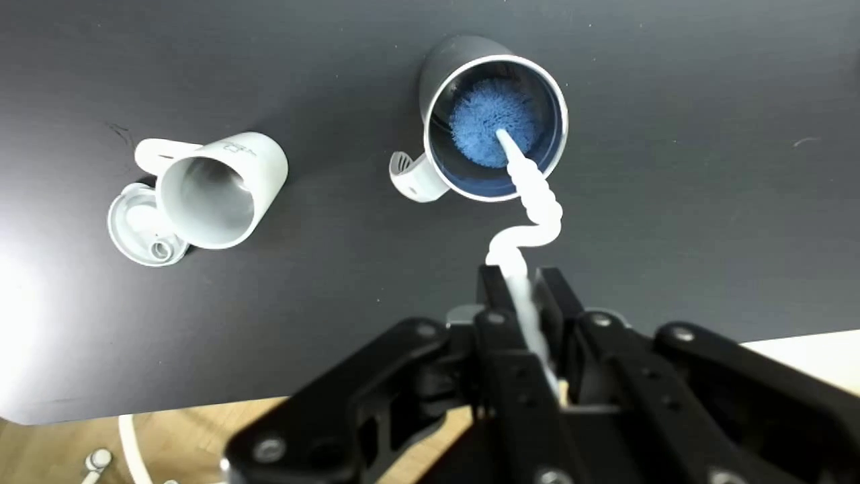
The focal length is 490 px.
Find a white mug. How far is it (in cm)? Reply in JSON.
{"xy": [222, 179], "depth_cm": 51.0}
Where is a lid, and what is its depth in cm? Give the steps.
Pixel: (144, 239)
Edge pixels: (120, 195), (164, 264)
Apparent size = √((164 − 120)² + (264 − 195)²) = 82 px
Actual size ≈ 8.7 cm
Depth = focal length × actual size ÷ apparent size = 490 × 8.7 ÷ 82 = 52.0 cm
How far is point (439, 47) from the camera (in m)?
0.467
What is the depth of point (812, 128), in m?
0.521
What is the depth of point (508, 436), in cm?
7.8
